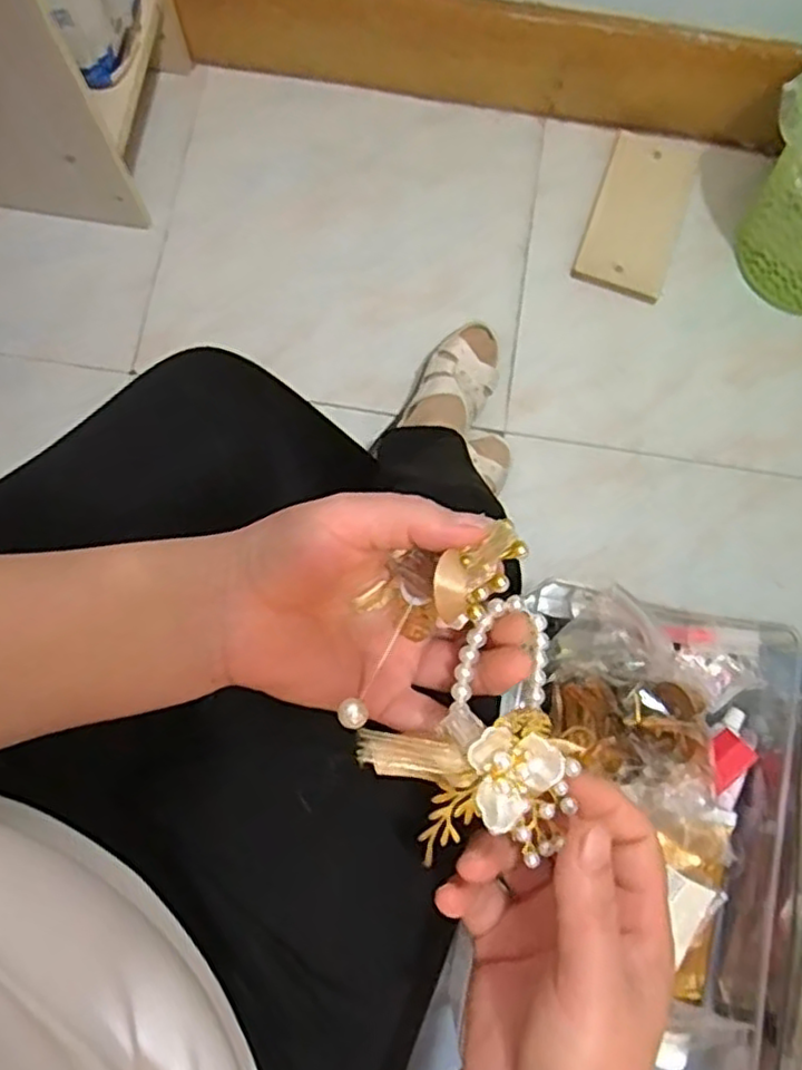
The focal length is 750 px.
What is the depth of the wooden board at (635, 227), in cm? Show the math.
Edges: (662, 137), (611, 289)
Actual size ≈ 22.5 cm
Size in the image = √((662 − 611)² + (289 − 137)²) = 160 px
Distance = focal length × actual size / size in the image = 750 × 22.5 / 160 = 105.5 cm
